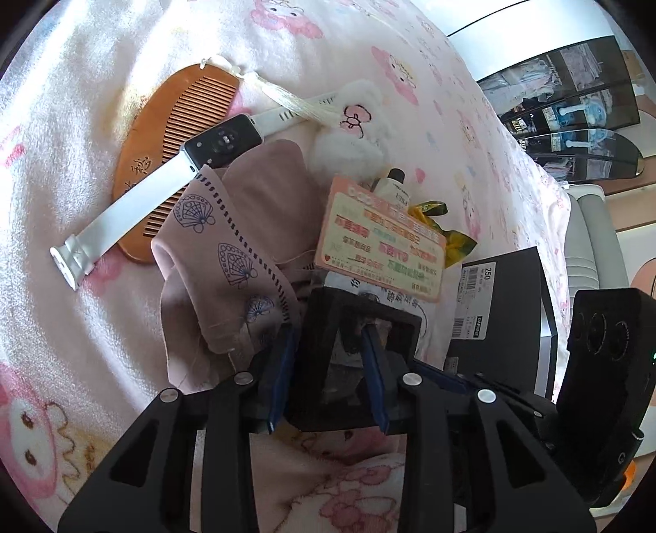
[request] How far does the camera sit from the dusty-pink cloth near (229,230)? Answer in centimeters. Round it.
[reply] Along the camera's viewing axis, the dusty-pink cloth near (229,230) is 10 cm out.
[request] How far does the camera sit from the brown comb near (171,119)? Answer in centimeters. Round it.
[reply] Along the camera's viewing axis, the brown comb near (171,119) is 10 cm out.
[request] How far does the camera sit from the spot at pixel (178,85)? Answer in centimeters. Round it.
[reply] Along the camera's viewing axis, the spot at pixel (178,85) is 10 cm out.
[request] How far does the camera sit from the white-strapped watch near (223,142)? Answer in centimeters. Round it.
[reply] Along the camera's viewing axis, the white-strapped watch near (223,142) is 11 cm out.
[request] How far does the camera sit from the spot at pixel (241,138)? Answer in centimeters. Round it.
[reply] Along the camera's viewing axis, the spot at pixel (241,138) is 12 cm out.
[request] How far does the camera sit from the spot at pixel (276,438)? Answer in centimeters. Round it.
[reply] Along the camera's viewing axis, the spot at pixel (276,438) is 11 cm out.
